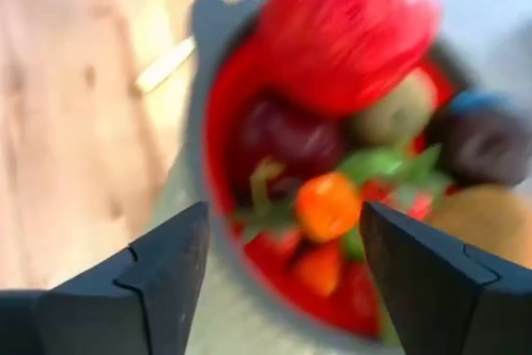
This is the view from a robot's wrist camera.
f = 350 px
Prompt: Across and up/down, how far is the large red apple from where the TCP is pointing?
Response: Right 0.021 m, then up 0.056 m.

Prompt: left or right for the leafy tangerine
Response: Right.

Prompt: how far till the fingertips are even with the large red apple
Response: 0.048 m.

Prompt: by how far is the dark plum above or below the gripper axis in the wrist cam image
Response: Up 0.004 m.

